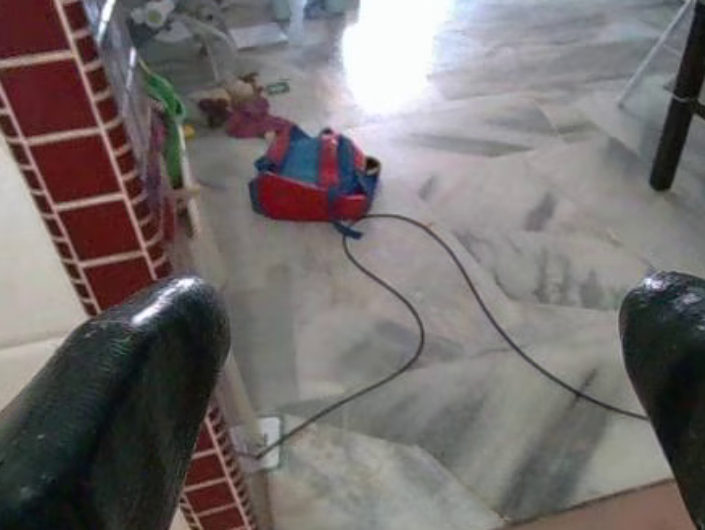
Query: Looking at this photo, what's the depth of the point at column 290, row 266?
(A) 263.1 cm (B) 26.8 cm (C) 122.9 cm (D) 57.4 cm
Result: C
Query: Work out whether the red-tiled pillar at column 74, row 182 or the point at column 528, row 326 is the more distant one.
(A) the point at column 528, row 326 (B) the red-tiled pillar at column 74, row 182
Result: A
Query: distance from camera to the red-and-blue backpack at column 314, row 178?
(A) 631.6 cm (B) 1341.3 cm (C) 297.4 cm (D) 140.0 cm
Result: D
